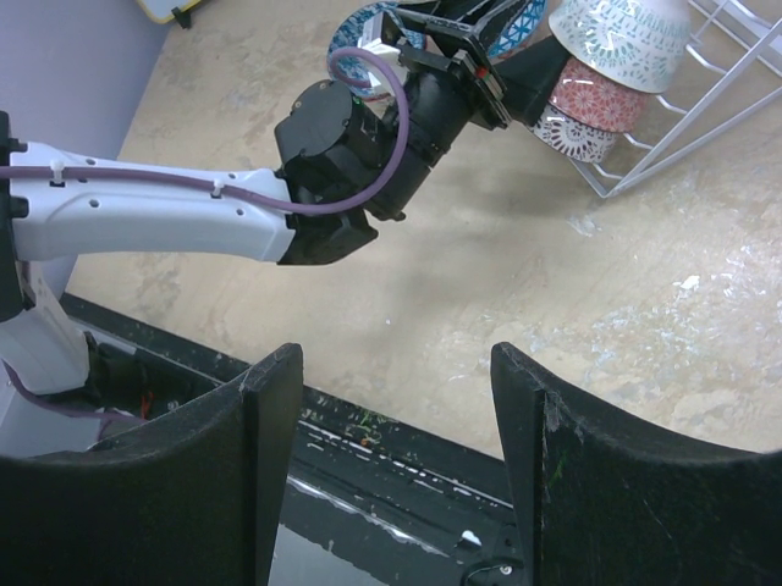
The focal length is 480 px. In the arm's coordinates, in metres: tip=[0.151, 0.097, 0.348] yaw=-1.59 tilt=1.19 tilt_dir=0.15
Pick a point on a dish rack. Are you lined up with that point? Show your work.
Dish rack: at (761, 43)
Going straight down, the gripper lands at: (542, 402)
Gap right in the picture ≈ 0.188 m
Gap up in the picture ≈ 0.244 m
Picture right, in the arm's axes = (cos(yaw), sin(yaw)) = (cos(-1.59), sin(-1.59)) = (-0.019, -1.000)
Picture up, in the arm's axes = (-sin(yaw), cos(yaw)) = (1.000, -0.019)
Move = gap right × picture right + gap up × picture up = 0.188 × (-0.019, -1.000) + 0.244 × (1.000, -0.019) = (0.240, -0.193) m
Target = tip + move = (0.151, 0.097) + (0.240, -0.193) = (0.391, -0.096) m
Length of the move = √(0.240² + (-0.193)²) = 0.308 m
Lined up (within 0.02 m)? 0.308 ≥ 0.02, so no
